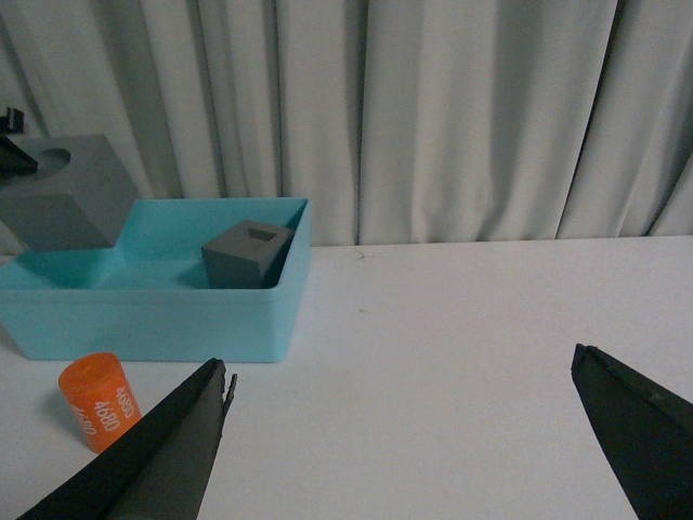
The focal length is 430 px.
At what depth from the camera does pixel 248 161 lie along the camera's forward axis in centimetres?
61.3

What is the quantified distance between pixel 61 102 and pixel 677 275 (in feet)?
2.876

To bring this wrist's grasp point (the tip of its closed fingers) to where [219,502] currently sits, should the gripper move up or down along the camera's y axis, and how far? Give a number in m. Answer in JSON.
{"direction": "down", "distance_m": 0.169}

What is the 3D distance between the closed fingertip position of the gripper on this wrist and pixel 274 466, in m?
0.319

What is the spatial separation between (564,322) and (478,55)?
356 millimetres

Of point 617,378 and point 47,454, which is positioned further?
point 47,454

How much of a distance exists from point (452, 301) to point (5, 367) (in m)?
0.534

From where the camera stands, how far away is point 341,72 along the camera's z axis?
0.562m

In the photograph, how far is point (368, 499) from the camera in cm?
34.3

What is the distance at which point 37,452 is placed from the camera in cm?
38.7

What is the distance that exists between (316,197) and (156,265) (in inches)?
10.55

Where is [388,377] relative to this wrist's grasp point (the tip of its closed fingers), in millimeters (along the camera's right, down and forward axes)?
(36, 97, 356)

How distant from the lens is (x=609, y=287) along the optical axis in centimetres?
58.7

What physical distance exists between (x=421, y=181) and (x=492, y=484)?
420 millimetres

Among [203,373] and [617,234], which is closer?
[203,373]

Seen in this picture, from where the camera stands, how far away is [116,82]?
56.9 centimetres

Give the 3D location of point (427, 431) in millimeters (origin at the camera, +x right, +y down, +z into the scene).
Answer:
(74, 154, 398)

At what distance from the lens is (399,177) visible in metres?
0.631

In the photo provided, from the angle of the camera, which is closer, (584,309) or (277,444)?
(277,444)

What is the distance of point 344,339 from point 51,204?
0.325 metres

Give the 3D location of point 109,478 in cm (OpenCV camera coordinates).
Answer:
(-3.6, 3.2, 6.5)

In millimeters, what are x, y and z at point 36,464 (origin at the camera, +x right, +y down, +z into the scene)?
(-275, 176, 378)

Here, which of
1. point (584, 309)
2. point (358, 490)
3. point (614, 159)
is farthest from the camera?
point (614, 159)

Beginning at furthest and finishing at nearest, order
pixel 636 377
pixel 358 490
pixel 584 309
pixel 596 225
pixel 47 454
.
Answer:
pixel 596 225 → pixel 584 309 → pixel 47 454 → pixel 358 490 → pixel 636 377

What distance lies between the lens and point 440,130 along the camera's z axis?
0.606 m

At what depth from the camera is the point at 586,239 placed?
0.705 meters

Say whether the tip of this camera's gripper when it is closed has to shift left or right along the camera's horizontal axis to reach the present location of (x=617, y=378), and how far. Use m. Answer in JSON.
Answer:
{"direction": "right", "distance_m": 0.046}
